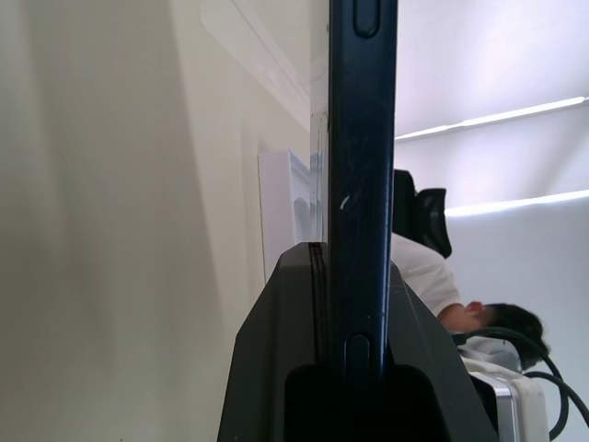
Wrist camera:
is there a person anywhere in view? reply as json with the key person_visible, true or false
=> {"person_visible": true}
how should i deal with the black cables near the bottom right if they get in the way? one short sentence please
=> ease them aside gently without tugging on them.
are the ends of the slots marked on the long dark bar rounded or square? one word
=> rounded
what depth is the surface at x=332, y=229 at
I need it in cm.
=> Around 5.9 centimetres.
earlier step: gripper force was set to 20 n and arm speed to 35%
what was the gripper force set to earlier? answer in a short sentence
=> the gripper force was set to 20 n.
